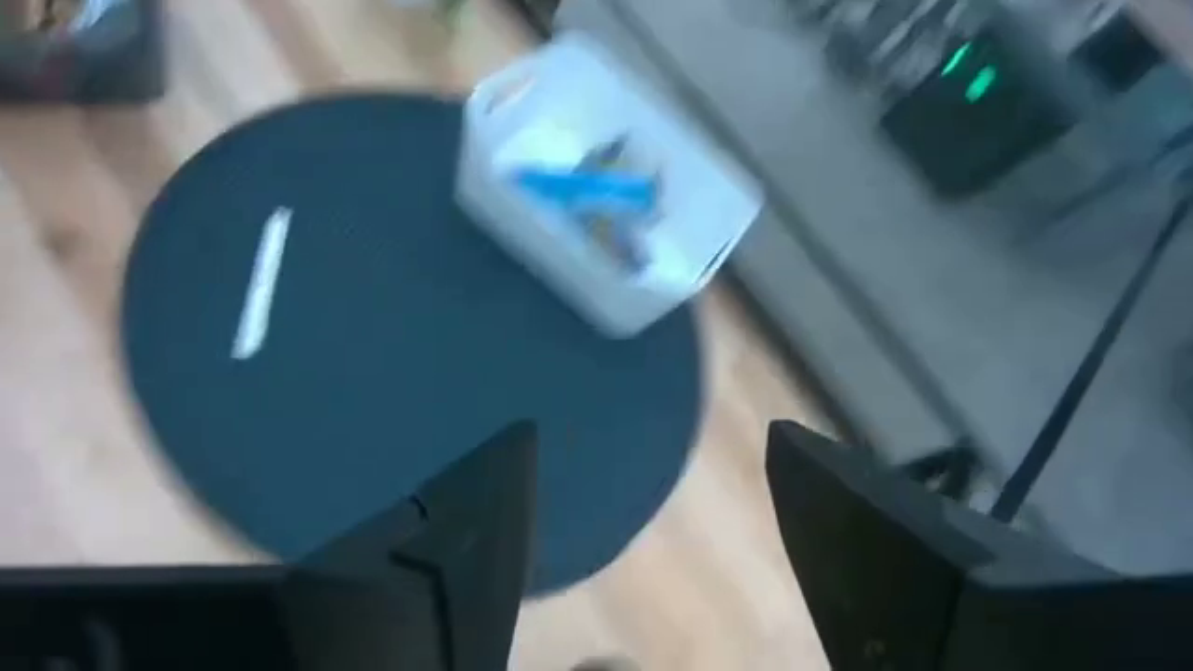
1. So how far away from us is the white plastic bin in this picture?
Its depth is about 47.7 centimetres.
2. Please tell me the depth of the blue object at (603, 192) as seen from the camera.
About 45.2 centimetres from the camera.
